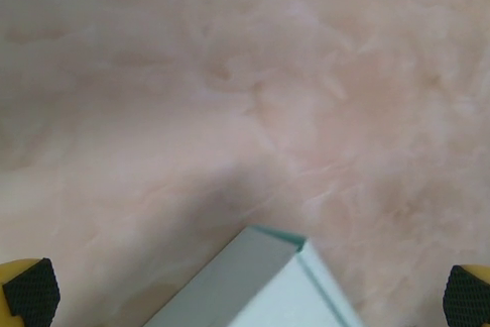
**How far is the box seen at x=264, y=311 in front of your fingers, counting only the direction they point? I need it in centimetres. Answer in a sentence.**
Measured along the approach axis, the fingertips are short of the box seen at x=264, y=311 by 2.6 cm.

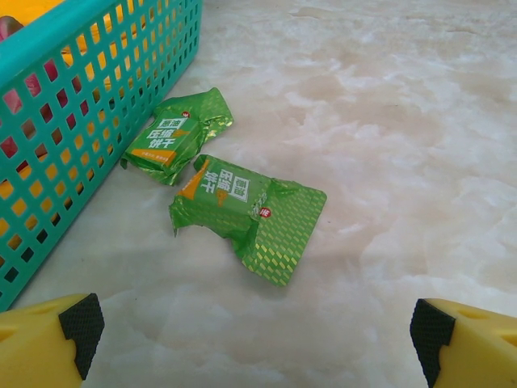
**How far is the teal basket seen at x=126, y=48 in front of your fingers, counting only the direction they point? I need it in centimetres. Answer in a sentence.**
Measured along the approach axis, the fingertips are short of the teal basket seen at x=126, y=48 by 11.9 cm.

